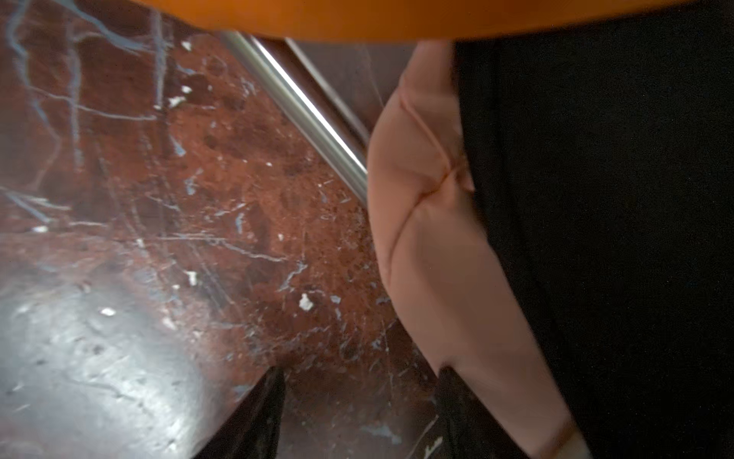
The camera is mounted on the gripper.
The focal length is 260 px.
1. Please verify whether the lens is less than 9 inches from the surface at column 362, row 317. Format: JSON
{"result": true}
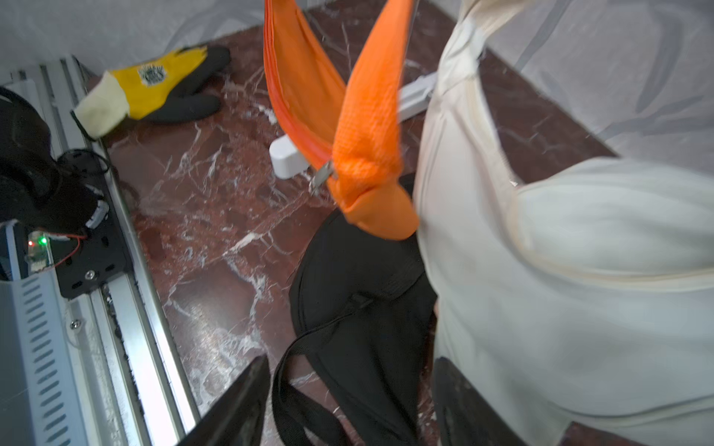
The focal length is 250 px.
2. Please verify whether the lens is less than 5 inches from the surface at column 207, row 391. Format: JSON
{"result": false}
